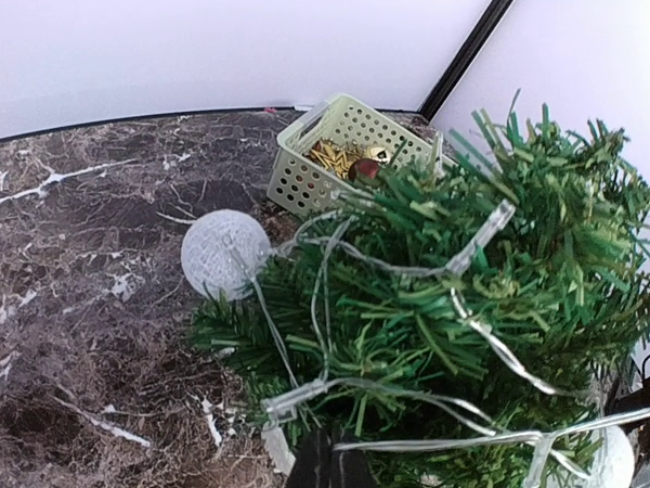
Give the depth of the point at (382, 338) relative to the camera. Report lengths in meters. 0.117 m
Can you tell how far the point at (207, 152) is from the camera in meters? 0.449 m
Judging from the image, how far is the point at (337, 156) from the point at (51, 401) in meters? 0.464 m
